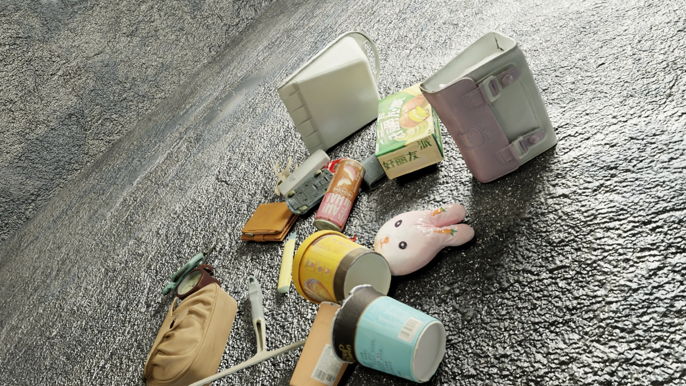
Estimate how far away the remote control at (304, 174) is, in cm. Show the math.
Opposite edges: (277, 194), (324, 151)
Actual size across the line of sight ≈ 14.4 cm
Size in pixels = √((324 − 277)² + (194 − 151)²) = 64 px
Focal length ≈ 490 px
Depth = focal length × actual size / size in pixels = 490 × 14.4 / 64 = 110.2 cm
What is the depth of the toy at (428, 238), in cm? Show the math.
Opposite edges: (382, 256), (465, 209)
Actual size across the line of sight ≈ 14.9 cm
Size in pixels = √((465 − 382)² + (256 − 209)²) = 95 px
Depth = focal length × actual size / size in pixels = 490 × 14.9 / 95 = 76.9 cm
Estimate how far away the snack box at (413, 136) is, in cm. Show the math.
Opposite edges: (390, 94), (418, 170)
Actual size across the line of sight ≈ 15.9 cm
Size in pixels = √((418 − 390)² + (170 − 94)²) = 81 px
Depth = focal length × actual size / size in pixels = 490 × 15.9 / 81 = 96.2 cm
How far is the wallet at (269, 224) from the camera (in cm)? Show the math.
Opposite edges: (241, 239), (298, 216)
Actual size across the line of sight ≈ 13.3 cm
Size in pixels = √((298 − 241)² + (239 − 216)²) = 61 px
Depth = focal length × actual size / size in pixels = 490 × 13.3 / 61 = 106.8 cm
